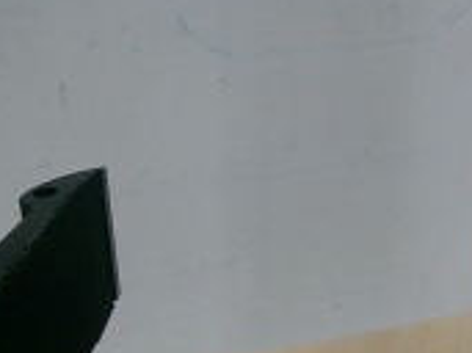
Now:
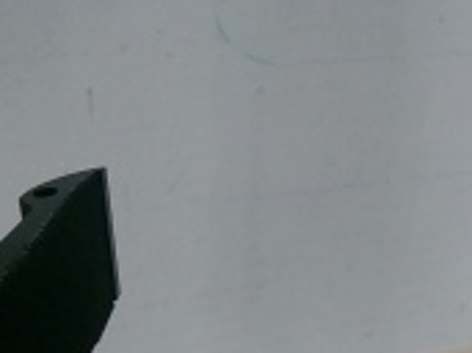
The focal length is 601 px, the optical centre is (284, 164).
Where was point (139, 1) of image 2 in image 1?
[104, 0]
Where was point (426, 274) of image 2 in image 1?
[390, 249]
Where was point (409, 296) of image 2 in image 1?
[375, 270]
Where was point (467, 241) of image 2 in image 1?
[429, 217]
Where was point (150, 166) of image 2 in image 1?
[122, 154]
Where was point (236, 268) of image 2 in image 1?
[208, 248]
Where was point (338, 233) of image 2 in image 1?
[303, 212]
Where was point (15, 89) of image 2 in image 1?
out of view
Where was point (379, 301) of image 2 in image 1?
[346, 276]
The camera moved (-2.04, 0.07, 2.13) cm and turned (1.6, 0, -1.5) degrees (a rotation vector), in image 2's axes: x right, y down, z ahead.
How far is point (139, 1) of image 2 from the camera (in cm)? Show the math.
Same point in image 1: (104, 0)
Lens distortion: small
Without the rotation = (104, 0) rotated by (-1.6, 0, 1.5) degrees = (109, 13)
Parallax in x = 109 - 139 = -30 px
Pixels from centre = 109 - 284 = -175 px
Depth = (focal length * move right - pixels from centre * move ahead) / parallax = (601 * (-2.04) - (-175) * 2.13) / (-30) = (-1226.04 - (-372.75)) / (-30) = -853.29 / (-30) = 28.4 cm
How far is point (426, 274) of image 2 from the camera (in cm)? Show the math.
Same point in image 1: (390, 249)
Lens distortion: small
Without the rotation = (390, 249) rotated by (-1.6, 0, 1.5) degrees = (388, 269)
Parallax in x = 388 - 426 = -38 px
Pixels from centre = 388 - 284 = 104 px
Depth = (focal length * move right - pixels from centre * move ahead) / parallax = (601 * (-2.04) - 104 * 2.13) / (-38) = (-1226.04 - 221.52) / (-38) = -1447.56 / (-38) = 38.1 cm
